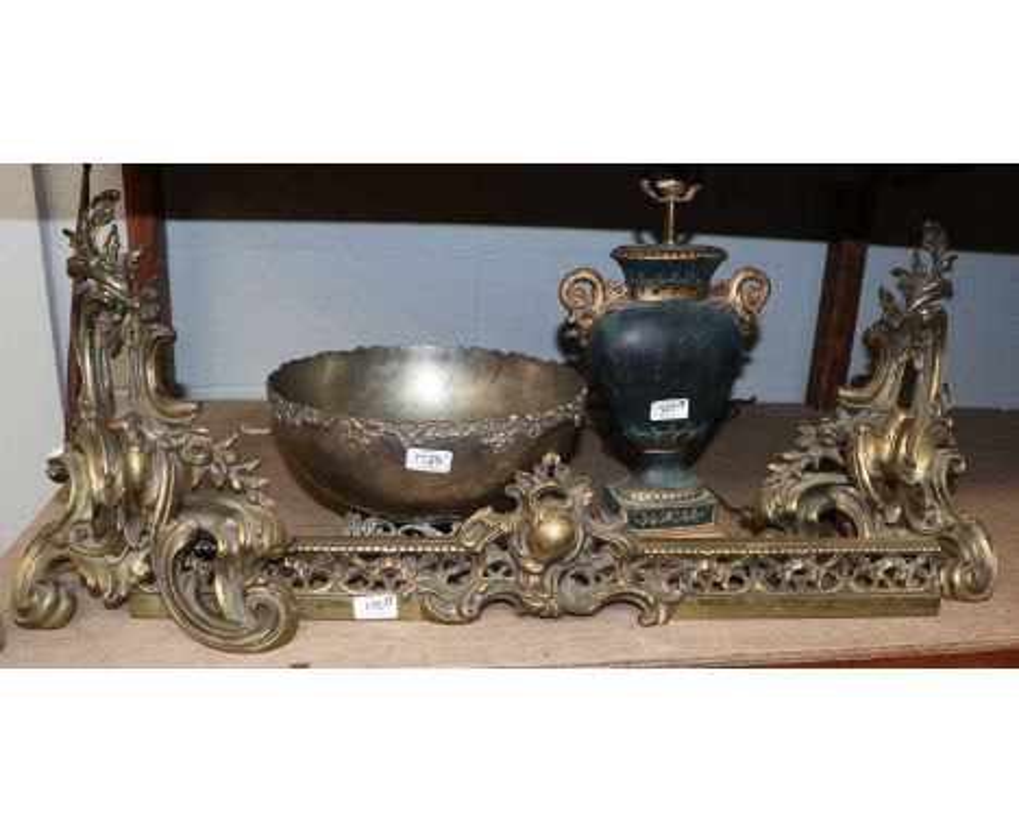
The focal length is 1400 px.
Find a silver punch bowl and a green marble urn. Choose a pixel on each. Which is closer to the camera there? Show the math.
Silver punch bowl: pixel (421, 425), depth ≈ 149.3 cm
Green marble urn: pixel (665, 362), depth ≈ 164.3 cm
Depths: 149.3 < 164.3
Answer: silver punch bowl
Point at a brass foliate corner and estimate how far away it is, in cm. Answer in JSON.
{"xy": [146, 478], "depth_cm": 145.7}
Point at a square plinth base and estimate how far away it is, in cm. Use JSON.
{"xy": [665, 512], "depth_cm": 172.9}
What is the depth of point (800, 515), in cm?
162.6
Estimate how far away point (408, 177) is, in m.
2.322
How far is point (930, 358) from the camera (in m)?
1.559
